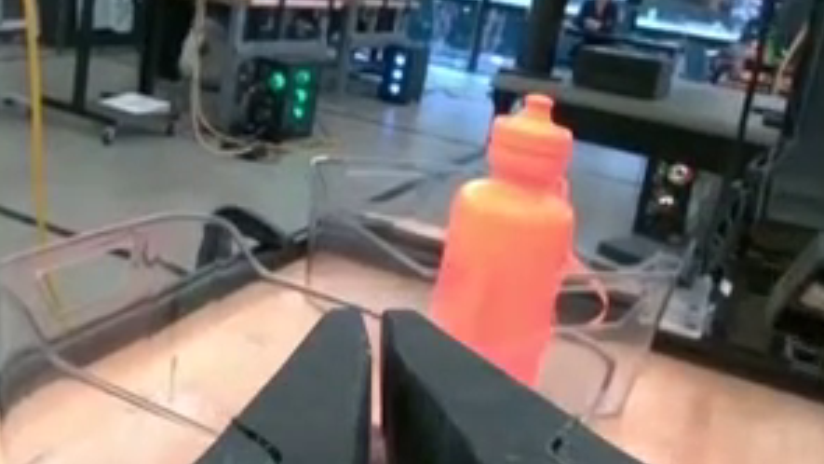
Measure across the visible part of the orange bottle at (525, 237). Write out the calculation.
Actual span ≈ 7.2 cm
Opposite edges: (452, 216), (570, 250)
Span in the image = √((570 − 452)² + (250 − 216)²) = 123 px
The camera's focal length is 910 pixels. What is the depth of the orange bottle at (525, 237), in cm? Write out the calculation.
Depth = focal length × actual span ÷ span in the image = 910 × 7.2 ÷ 123 = 53.3 cm
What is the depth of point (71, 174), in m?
3.947
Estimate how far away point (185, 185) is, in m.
4.063
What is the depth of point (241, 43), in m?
4.997
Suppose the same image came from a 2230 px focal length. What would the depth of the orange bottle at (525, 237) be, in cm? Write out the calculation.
Depth = focal length × actual span ÷ span in the image = 2230 × 7.2 ÷ 123 = 130.5 cm
